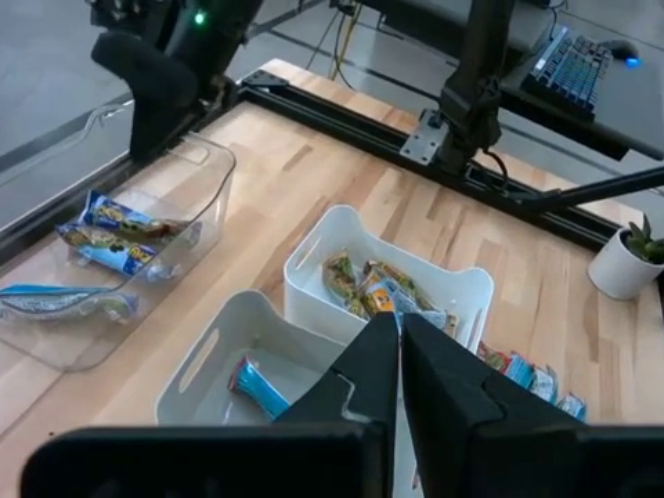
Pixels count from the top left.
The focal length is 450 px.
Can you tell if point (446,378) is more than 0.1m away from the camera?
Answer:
no
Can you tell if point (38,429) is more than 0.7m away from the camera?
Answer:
no
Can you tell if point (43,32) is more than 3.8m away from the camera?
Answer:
no
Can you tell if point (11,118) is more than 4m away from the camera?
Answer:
no
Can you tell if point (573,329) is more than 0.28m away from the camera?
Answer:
yes
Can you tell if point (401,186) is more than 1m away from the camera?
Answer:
no
